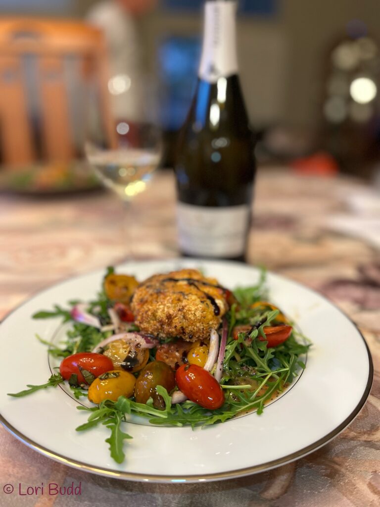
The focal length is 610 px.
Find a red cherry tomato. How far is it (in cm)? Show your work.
Position in the image: (269, 333)
Edge pixels: (232, 330), (290, 335)
Apparent size = √((290 − 232)² + (335 − 330)²) = 58 px
Physical size ≈ 4.1 cm
Depth = focal length × physical size / apparent size = 610 × 4.1 / 58 = 43.1 cm
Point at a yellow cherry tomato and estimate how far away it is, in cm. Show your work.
Position in the image: (112, 386)
Edge pixels: (87, 394), (135, 379)
Apparent size = √((135 − 87)² + (394 − 379)²) = 50 px
Physical size ≈ 3.3 cm
Depth = focal length × physical size / apparent size = 610 × 3.3 / 50 = 40.3 cm
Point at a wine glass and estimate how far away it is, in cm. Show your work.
Position in the image: (124, 139)
Edge pixels: (127, 76), (128, 256)
Apparent size = √((128 − 127)² + (256 − 76)²) = 180 px
Physical size ≈ 20.2 cm
Depth = focal length × physical size / apparent size = 610 × 20.2 / 180 = 68.5 cm
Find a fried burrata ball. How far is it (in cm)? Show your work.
Position in the image: (180, 304)
Edge pixels: (131, 305), (227, 304)
Apparent size = √((227 − 131)² + (305 − 304)²) = 96 px
Physical size ≈ 7.1 cm
Depth = focal length × physical size / apparent size = 610 × 7.1 / 96 = 45.1 cm
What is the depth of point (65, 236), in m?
0.747
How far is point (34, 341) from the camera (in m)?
0.456
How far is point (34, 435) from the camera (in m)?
0.361
